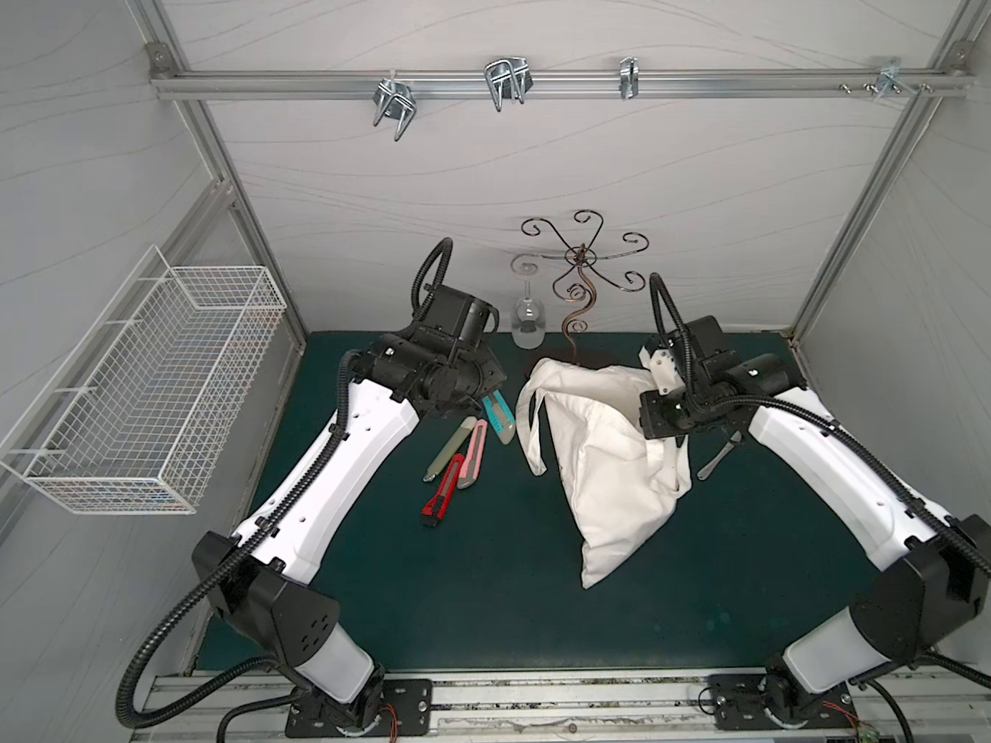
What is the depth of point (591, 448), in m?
0.767
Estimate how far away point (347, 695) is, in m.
0.617
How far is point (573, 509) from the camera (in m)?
0.802
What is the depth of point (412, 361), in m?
0.510
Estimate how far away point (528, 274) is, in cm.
87.3
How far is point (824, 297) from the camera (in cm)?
116.4
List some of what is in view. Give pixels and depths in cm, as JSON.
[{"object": "copper wire glass stand", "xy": [573, 283], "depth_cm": 85.5}, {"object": "clear wine glass", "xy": [525, 318], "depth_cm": 97.0}]
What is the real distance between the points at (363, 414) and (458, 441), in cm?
55.8
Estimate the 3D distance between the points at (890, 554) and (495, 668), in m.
0.578
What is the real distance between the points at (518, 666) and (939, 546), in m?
0.579
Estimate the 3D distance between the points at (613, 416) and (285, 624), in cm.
49.3
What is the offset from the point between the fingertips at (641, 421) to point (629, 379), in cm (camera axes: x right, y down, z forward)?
-1.6, -6.8, 1.5
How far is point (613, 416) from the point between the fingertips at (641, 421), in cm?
8.2
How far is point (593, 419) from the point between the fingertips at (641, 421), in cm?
10.5
